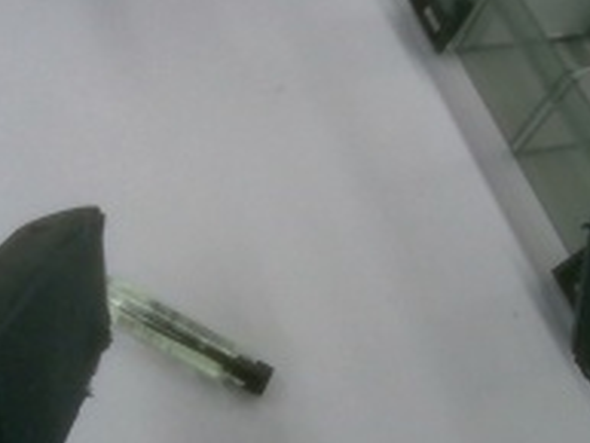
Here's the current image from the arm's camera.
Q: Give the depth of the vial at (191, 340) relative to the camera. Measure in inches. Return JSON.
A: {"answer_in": 6.8}
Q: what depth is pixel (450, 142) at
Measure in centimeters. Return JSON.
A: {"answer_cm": 23.1}
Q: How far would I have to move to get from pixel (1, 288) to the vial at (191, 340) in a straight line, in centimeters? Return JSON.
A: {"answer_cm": 10.3}
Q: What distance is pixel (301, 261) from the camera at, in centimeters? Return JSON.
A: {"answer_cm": 19.6}
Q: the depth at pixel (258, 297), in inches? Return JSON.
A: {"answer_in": 7.4}
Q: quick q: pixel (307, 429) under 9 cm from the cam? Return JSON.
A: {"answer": false}
